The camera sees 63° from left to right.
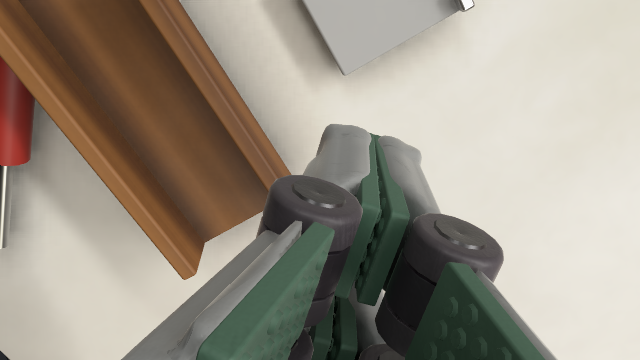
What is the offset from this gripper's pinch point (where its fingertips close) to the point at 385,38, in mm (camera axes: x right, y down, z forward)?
(32, -98, 178)

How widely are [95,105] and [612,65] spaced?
32.4 cm

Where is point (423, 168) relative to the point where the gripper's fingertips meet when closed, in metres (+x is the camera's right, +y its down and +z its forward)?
(0.066, -0.024, 0.236)

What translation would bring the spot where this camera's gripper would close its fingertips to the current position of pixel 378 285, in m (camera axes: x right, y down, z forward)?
(0.005, 0.003, -0.031)

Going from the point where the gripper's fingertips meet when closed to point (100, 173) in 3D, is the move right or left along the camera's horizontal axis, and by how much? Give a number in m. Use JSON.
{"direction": "left", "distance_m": 0.125}

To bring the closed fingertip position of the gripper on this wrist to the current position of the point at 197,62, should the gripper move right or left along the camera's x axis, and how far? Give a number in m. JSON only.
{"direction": "left", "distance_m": 0.068}

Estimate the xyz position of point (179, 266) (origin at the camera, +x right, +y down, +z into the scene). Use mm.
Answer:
(-83, 51, 312)

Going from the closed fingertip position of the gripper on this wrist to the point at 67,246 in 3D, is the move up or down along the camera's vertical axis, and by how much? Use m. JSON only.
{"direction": "down", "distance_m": 0.031}

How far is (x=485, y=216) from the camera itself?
0.382 meters

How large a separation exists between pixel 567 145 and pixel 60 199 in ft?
1.144

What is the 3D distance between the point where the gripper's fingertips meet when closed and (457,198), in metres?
0.263

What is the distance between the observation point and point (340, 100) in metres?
0.342

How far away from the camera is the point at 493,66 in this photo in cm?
33.9

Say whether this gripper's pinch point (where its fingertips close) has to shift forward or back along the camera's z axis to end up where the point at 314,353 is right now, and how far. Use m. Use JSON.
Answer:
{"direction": "back", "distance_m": 0.025}

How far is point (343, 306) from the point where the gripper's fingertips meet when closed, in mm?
18

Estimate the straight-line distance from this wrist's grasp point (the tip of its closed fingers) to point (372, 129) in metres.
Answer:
0.230

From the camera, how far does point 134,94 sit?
30.9 centimetres

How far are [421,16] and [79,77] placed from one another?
0.200 metres

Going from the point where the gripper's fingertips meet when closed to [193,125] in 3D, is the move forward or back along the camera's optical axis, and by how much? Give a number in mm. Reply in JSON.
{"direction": "forward", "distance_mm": 190}

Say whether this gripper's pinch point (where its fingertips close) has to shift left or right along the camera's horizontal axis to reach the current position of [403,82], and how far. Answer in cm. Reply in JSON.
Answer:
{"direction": "right", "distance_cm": 4.8}
